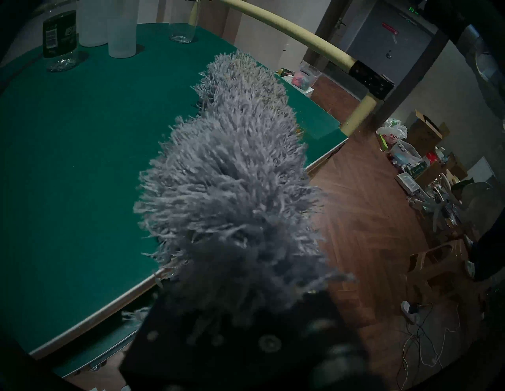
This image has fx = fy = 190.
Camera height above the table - 15.9 centimeters.
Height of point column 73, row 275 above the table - 0.0 centimeters.
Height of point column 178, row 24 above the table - 4.1 centimeters.
